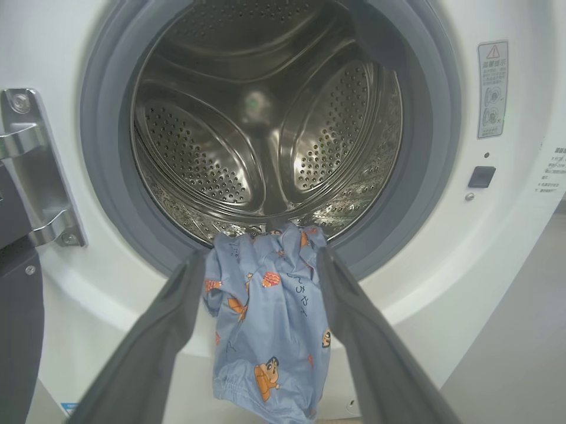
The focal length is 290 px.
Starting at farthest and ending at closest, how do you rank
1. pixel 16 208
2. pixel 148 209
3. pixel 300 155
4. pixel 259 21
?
pixel 300 155
pixel 259 21
pixel 148 209
pixel 16 208

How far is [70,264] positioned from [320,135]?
46.8 centimetres

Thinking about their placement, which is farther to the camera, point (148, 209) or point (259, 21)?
point (259, 21)

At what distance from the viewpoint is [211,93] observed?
49.8 cm

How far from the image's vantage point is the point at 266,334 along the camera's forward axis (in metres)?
0.295

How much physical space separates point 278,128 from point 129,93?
1.211ft

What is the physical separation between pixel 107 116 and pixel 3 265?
0.418ft

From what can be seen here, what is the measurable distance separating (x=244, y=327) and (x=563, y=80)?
0.352 m

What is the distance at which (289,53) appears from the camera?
1.536 ft

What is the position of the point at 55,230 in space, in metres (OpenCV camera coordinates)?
(-0.188, 0.016, 0.225)

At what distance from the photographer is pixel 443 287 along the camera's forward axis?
342mm

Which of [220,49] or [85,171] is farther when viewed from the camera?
[220,49]

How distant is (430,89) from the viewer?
0.235m

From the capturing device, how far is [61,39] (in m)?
0.175

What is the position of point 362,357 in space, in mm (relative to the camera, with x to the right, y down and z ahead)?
(18, 33, 66)

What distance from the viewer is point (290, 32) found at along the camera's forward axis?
44.6 cm

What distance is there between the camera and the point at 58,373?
308 millimetres
